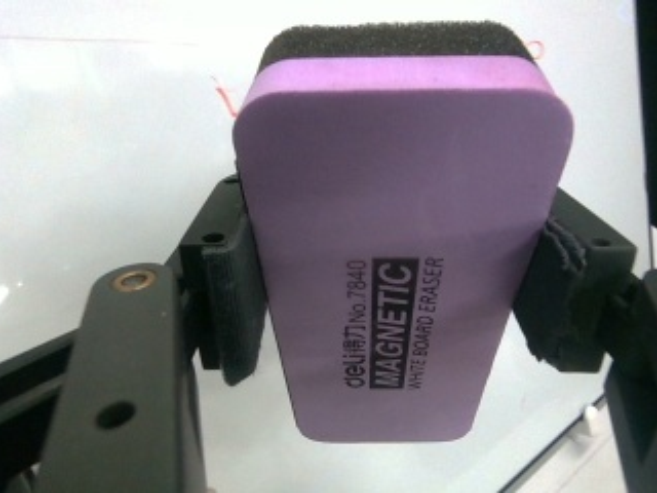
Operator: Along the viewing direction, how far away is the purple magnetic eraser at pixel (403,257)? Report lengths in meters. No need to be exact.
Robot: 0.09 meters, roughly.
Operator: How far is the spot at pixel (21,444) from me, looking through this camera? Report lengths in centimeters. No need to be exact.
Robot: It's roughly 7 centimeters from the lens.
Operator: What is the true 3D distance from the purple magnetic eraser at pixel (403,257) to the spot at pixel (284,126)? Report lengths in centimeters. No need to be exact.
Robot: That's roughly 4 centimeters.
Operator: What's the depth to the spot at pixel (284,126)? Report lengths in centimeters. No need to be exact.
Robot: Depth: 7 centimeters.
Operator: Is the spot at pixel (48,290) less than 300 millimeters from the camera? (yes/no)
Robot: Yes
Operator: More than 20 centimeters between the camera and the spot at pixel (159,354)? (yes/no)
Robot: No
